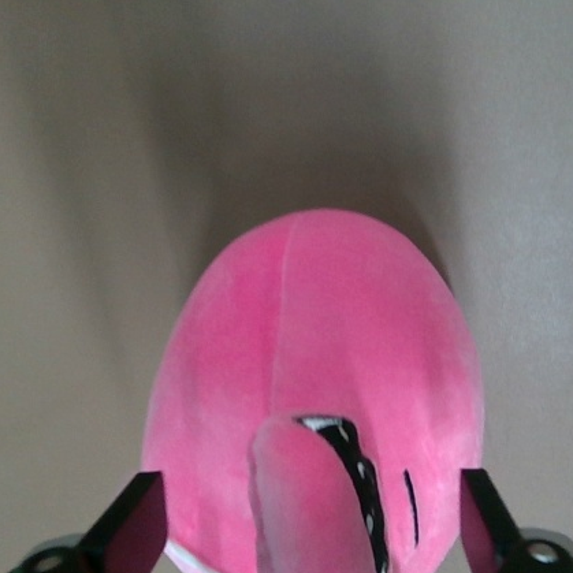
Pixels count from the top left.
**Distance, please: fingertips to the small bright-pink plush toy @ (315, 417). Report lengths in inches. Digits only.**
1.1

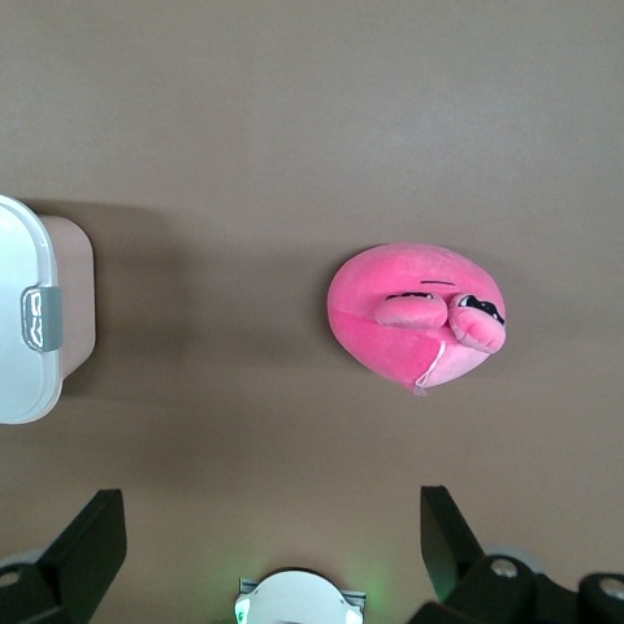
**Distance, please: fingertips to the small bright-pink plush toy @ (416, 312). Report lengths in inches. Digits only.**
11.2

